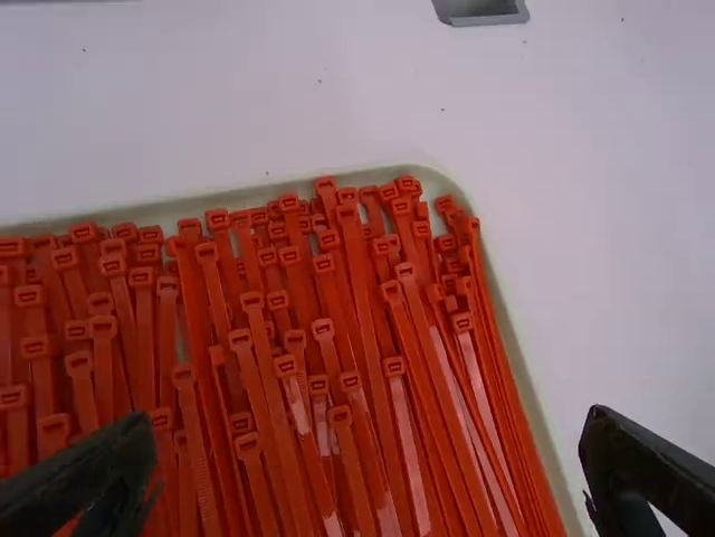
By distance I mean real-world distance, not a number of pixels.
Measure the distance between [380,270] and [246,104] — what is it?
11.1 centimetres

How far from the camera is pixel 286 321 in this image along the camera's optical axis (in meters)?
0.19

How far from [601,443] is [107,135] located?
8.87 inches

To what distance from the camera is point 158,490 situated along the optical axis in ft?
0.52

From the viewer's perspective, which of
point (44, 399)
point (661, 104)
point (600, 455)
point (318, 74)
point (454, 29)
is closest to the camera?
point (600, 455)

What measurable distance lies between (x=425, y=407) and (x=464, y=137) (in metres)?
0.15

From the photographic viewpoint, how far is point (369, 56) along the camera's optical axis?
249mm

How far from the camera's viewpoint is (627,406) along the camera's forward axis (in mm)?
225

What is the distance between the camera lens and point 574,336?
0.23 metres

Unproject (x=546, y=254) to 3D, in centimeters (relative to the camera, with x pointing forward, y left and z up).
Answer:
(23.9, -9.9, 1.0)

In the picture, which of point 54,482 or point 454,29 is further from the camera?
point 454,29

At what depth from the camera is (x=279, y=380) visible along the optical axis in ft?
0.58

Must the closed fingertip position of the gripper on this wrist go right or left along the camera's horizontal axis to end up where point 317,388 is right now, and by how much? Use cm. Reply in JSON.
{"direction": "left", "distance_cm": 2.1}

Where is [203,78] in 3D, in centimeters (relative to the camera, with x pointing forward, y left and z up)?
(22.1, 8.3, 9.9)

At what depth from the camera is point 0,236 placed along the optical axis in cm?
16.9

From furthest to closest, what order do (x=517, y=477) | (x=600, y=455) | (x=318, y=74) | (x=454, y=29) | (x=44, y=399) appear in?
1. (x=454, y=29)
2. (x=318, y=74)
3. (x=517, y=477)
4. (x=44, y=399)
5. (x=600, y=455)

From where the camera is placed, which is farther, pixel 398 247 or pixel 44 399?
pixel 398 247

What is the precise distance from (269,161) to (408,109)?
0.279 feet

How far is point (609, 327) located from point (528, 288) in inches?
2.01

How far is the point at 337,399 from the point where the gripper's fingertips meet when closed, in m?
0.09

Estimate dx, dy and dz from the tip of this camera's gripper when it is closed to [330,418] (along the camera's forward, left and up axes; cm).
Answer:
(8.3, 1.6, -2.5)

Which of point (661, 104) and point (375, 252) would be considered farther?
point (661, 104)

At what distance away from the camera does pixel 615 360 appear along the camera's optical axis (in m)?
0.23

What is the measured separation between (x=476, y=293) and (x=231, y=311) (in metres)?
0.11

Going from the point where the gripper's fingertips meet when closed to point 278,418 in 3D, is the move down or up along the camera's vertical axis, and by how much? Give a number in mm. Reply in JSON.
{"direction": "down", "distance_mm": 23}

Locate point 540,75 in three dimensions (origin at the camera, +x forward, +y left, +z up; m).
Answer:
(0.275, -0.110, 0.125)

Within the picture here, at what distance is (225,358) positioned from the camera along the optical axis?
17.5cm
